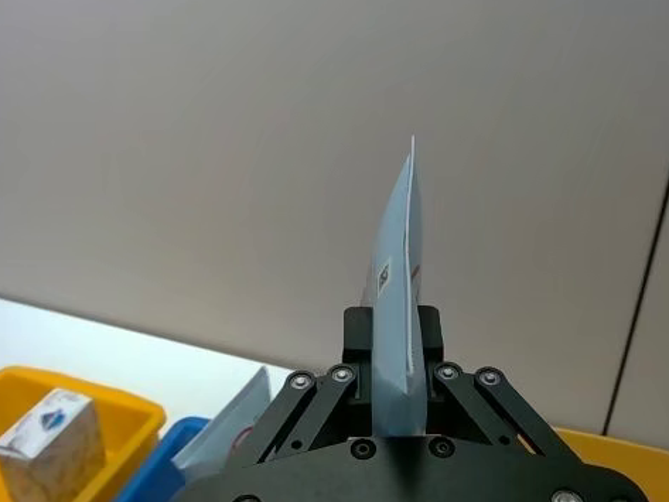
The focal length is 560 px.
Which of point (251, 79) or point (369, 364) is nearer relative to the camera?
point (369, 364)

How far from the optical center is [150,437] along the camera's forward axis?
447 mm

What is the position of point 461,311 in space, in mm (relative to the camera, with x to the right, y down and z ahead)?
(112, 53, 481)

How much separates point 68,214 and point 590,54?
54.4 cm

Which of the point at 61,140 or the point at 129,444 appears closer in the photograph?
the point at 129,444

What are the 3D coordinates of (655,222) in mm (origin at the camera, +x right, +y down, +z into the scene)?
(230, -20, 383)

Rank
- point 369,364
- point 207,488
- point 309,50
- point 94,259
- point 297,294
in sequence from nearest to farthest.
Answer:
point 207,488 → point 369,364 → point 309,50 → point 297,294 → point 94,259

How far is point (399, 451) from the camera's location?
0.118 meters

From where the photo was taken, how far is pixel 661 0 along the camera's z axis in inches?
13.21

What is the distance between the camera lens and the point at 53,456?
1.325 ft

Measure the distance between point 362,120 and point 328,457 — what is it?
1.195 ft

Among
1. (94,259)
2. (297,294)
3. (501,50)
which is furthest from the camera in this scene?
(94,259)

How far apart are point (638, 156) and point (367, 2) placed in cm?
22.4

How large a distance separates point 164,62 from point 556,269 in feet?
1.243

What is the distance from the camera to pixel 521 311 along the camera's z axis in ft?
1.500

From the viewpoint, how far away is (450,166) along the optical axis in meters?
0.432

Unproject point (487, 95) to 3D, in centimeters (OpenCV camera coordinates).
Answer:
(11.2, -11.3, 40.0)

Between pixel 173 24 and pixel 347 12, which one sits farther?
pixel 173 24

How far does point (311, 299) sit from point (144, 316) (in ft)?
0.740

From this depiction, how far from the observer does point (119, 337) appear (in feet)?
2.171

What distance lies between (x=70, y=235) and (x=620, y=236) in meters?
0.567

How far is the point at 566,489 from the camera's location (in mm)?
108

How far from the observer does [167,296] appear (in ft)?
2.075
